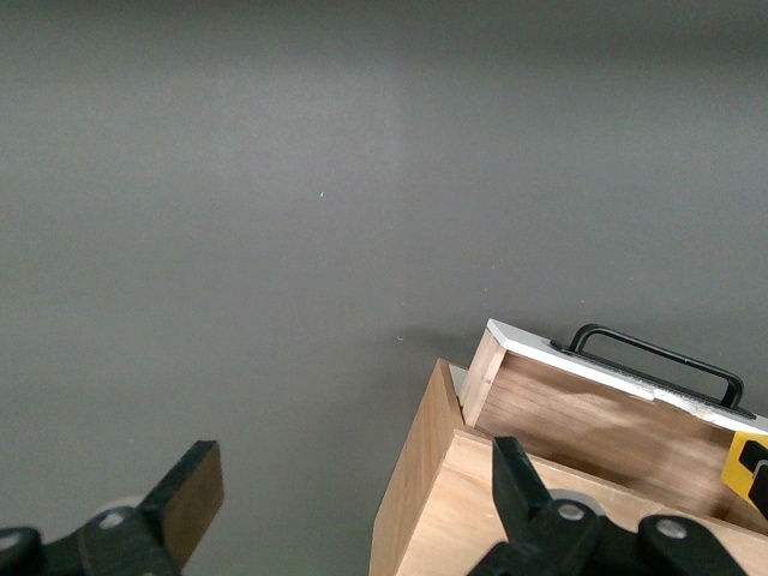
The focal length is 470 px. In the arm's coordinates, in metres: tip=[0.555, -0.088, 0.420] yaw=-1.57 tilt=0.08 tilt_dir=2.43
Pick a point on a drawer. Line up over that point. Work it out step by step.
Drawer: at (600, 414)
Going straight down, the gripper lands at: (398, 291)
Gap right in the image ≈ 0.210 m
Gap up in the image ≈ -0.113 m
Image right, in the arm's axes = (cos(yaw), sin(yaw)) = (cos(-1.57), sin(-1.57)) = (0.001, -1.000)
Image up, in the arm's axes = (-sin(yaw), cos(yaw)) = (1.000, 0.001)
Move = gap right × image right + gap up × image up = 0.210 × (0.001, -1.000) + (-0.113) × (1.000, 0.001) = (-0.113, -0.210) m
Target = tip + move = (0.555, -0.088) + (-0.113, -0.210) = (0.442, -0.298) m
Length of the move = √((-0.113)² + (-0.210)²) = 0.238 m
Already lined up (within 0.02 m)? 0.238 ≥ 0.02, so no
